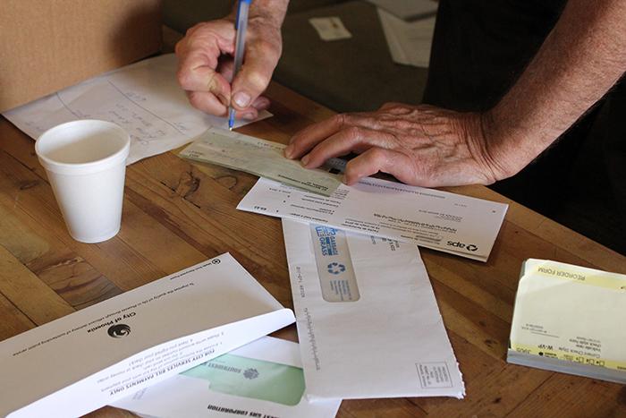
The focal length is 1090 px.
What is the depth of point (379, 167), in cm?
95.1
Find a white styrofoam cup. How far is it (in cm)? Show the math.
Position in the image: (87, 175)
Opposite edges: (77, 121), (98, 242)
Apparent span = √((98 - 77)² + (242 - 121)²) = 123 px
Physical span ≈ 9.5 cm
Distance from the camera = focal length · physical span / apparent span = 1090 · 9.5 / 123 = 84.2 cm
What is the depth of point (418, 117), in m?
1.02
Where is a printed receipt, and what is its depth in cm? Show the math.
Position in the image: (390, 212)
Opposite edges: (245, 196), (500, 226)
Apparent span = √((500 - 245)² + (226 - 196)²) = 257 px
Physical span ≈ 21.6 cm
Distance from the camera = focal length · physical span / apparent span = 1090 · 21.6 / 257 = 91.6 cm
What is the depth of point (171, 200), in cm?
92.3
